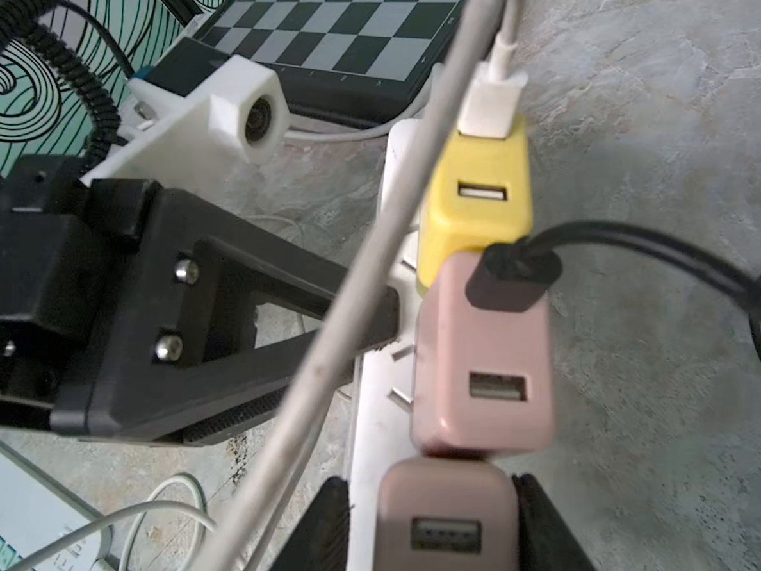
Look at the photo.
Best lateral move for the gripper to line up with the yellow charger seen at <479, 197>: right.
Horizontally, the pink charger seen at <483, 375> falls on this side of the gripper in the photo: right
